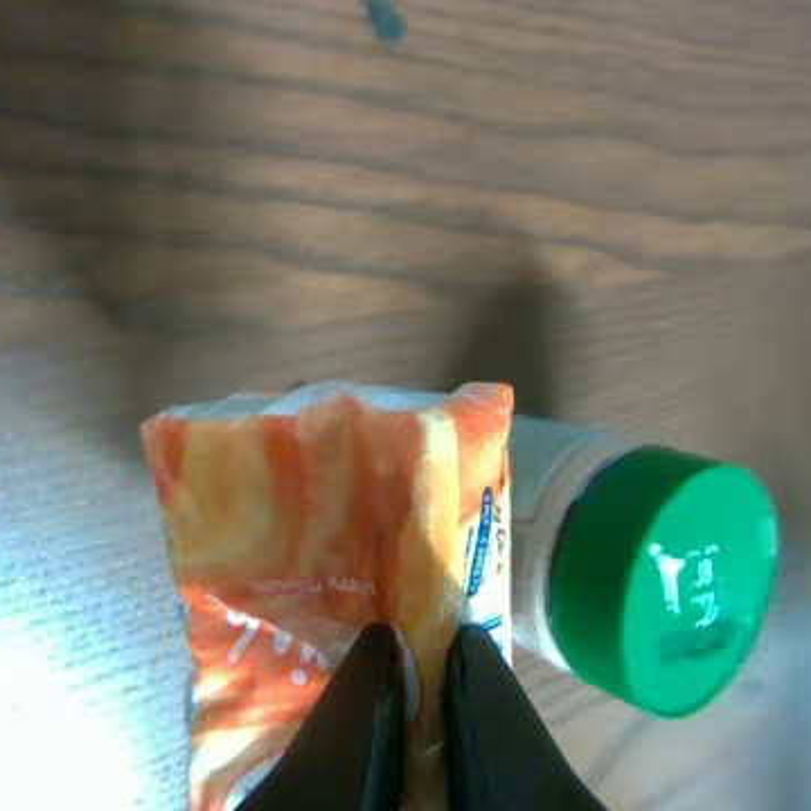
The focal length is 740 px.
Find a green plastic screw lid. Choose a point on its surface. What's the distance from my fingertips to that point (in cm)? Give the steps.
Where the fingertips would meet: pixel (406, 665), depth ~ 9.5 cm
Green plastic screw lid: pixel (665, 553), depth ~ 16.8 cm
Forward = object depth - fingertip depth = 16.8 - 9.5 = 7.3 cm
Right of the fingertips ~ 5.9 cm
Down from the fingertips ~ 0.0 cm
Straight-line distance = sqrt(forward**2 + right**2 + down**2) = sqrt(7.3**2 + 5.9**2 + 0.0**2) = 9.4 cm
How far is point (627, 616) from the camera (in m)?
0.16
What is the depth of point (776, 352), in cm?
34.4
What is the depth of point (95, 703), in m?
0.18
